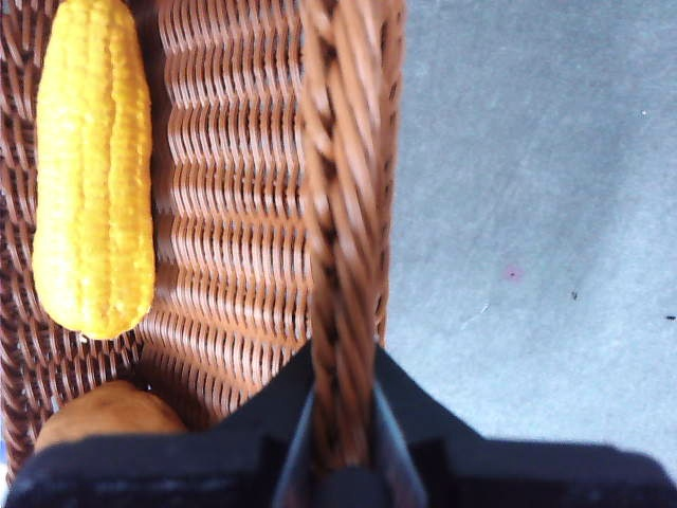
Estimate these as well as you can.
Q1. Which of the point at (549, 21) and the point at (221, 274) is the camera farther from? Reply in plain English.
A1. Probably the point at (549, 21).

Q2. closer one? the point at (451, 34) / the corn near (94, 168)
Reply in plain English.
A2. It's the corn near (94, 168).

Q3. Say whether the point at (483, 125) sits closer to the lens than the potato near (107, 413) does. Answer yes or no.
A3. no

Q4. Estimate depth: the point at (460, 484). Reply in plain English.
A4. 2.2in, roughly.

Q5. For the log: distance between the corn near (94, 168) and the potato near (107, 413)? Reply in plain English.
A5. They're about 4.1in apart.

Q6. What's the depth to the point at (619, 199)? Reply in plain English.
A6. It's roughly 11.1in from the lens.

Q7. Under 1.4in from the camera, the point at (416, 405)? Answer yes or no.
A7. no

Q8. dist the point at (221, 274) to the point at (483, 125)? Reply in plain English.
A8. It's about 7.5in.

